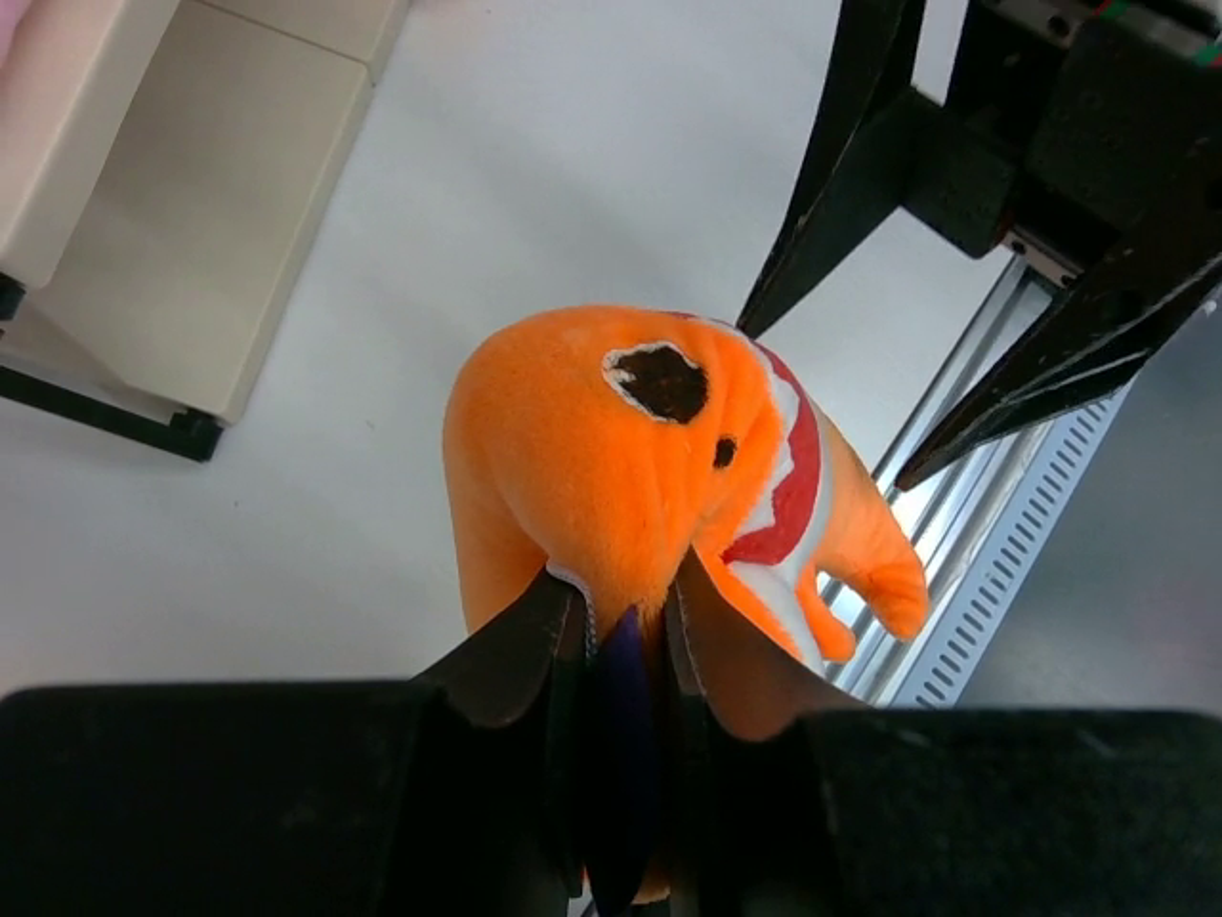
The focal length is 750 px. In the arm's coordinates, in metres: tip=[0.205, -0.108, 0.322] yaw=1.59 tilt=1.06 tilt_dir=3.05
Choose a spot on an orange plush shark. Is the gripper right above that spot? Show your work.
Orange plush shark: pixel (621, 438)
Going straight down, the gripper lands at: (536, 584)
Offset right in the picture ~ -0.006 m (measured parallel to the ground, though from here the point appears right of the landing spot)
Offset up in the picture ~ 0.017 m
Picture right, in the arm's axes = (cos(yaw), sin(yaw)) = (cos(1.59), sin(1.59)) = (-0.019, 1.000)
Picture up, in the arm's axes = (-sin(yaw), cos(yaw)) = (-1.000, -0.019)
Move = offset right * picture right + offset up * picture up = -0.006 * (-0.019, 1.000) + 0.017 * (-1.000, -0.019) = (-0.017, -0.006) m
Target = tip + move = (0.205, -0.108) + (-0.017, -0.006) = (0.188, -0.114) m
Distance to move = sqrt((-0.017)**2 + (-0.006)**2) = 0.018 m
Lined up (within 0.02 m)? 0.018 < 0.02, so yes
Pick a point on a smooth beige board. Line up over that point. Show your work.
Smooth beige board: pixel (201, 218)
Going straight down, the gripper lands at: (536, 584)
Offset right in the picture ~ -0.194 m
Offset up in the picture ~ 0.202 m
Picture right, in the arm's axes = (cos(yaw), sin(yaw)) = (cos(1.59), sin(1.59)) = (-0.019, 1.000)
Picture up, in the arm's axes = (-sin(yaw), cos(yaw)) = (-1.000, -0.019)
Move = offset right * picture right + offset up * picture up = -0.194 * (-0.019, 1.000) + 0.202 * (-1.000, -0.019) = (-0.198, -0.198) m
Target = tip + move = (0.205, -0.108) + (-0.198, -0.198) = (0.007, -0.306) m
Distance to move = sqrt((-0.198)**2 + (-0.198)**2) = 0.280 m
Already lined up (within 0.02 m)? 0.280 >= 0.02, so no
